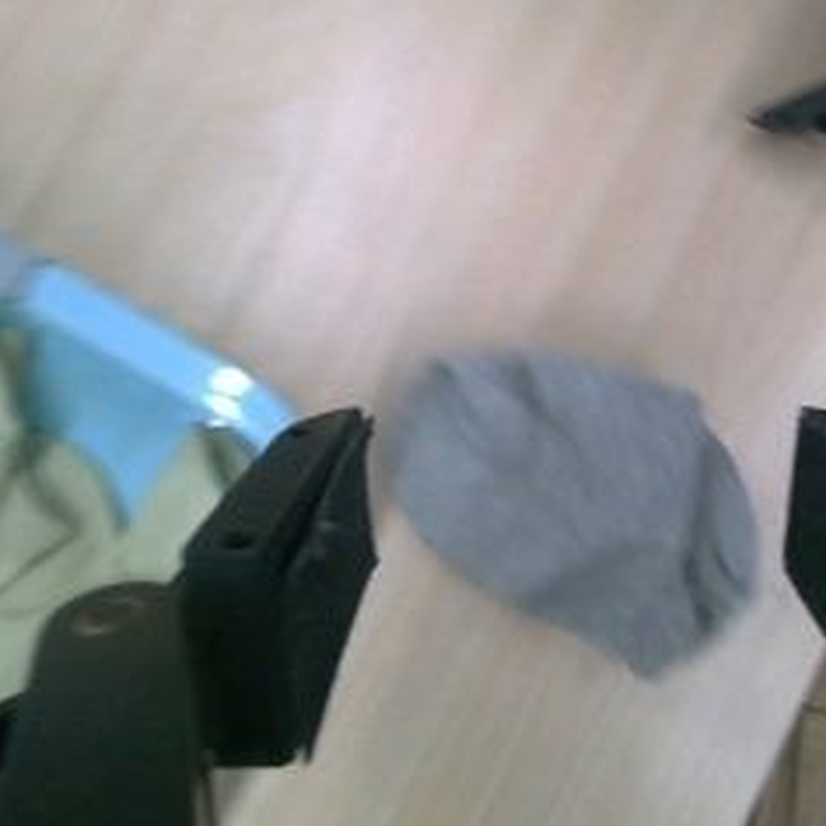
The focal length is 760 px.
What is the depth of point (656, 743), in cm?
24.9
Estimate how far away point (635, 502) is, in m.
0.24
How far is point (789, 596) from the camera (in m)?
0.26
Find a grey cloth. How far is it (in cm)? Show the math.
Position in the image: (561, 502)
Endpoints: (403, 392), (754, 582)
Span in pixels = √((754 − 403)² + (582 − 392)²) = 399 px
Physical span ≈ 13.1 cm
Distance from the camera = focal length × physical span ÷ span in pixels = 760 × 13.1 ÷ 399 = 25.0 cm
